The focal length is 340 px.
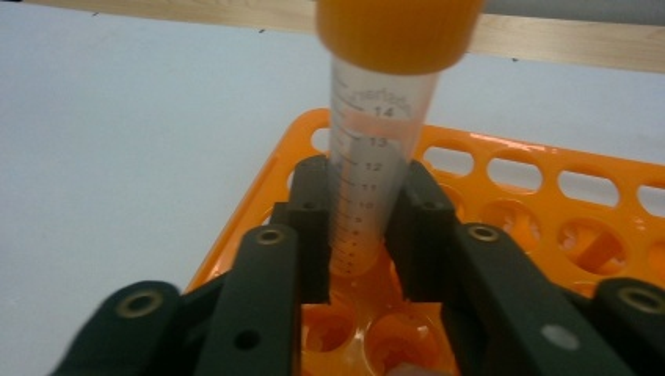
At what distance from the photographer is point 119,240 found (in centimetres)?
17.6

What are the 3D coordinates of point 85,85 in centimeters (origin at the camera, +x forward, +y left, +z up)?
(27.0, 19.7, 8.2)

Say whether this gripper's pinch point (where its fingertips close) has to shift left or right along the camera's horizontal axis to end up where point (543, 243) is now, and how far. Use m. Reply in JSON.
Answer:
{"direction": "right", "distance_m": 0.054}

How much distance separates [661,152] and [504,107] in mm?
79

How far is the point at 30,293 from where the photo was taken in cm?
16.2

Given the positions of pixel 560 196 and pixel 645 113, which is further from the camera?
pixel 645 113

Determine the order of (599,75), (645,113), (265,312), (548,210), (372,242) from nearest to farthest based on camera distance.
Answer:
(265,312)
(372,242)
(548,210)
(645,113)
(599,75)

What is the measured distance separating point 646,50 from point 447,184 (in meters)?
0.262

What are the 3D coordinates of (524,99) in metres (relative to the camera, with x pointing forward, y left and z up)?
(0.210, -0.119, 0.055)

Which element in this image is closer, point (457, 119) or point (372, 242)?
point (372, 242)

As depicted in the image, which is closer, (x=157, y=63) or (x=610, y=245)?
(x=610, y=245)

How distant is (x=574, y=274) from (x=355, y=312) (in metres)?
0.061

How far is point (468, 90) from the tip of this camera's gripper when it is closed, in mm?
152

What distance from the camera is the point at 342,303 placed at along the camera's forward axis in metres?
0.093

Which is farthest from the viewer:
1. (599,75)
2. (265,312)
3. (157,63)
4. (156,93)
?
(157,63)

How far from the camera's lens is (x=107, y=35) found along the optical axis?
321 millimetres

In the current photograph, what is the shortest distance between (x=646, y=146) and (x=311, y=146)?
0.180m

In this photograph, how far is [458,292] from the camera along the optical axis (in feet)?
0.231

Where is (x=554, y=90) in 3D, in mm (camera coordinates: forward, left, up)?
(213, -140, 62)

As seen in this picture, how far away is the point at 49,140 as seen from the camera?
232 millimetres

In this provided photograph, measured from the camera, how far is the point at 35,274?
0.552ft

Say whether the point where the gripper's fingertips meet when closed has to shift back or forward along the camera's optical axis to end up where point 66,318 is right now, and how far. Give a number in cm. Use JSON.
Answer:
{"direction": "forward", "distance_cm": 4.0}

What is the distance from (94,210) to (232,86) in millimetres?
121

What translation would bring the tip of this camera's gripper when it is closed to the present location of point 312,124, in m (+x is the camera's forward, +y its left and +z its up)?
(0.029, 0.017, 0.033)

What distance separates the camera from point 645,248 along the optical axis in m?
0.096

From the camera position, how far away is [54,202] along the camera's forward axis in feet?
0.645
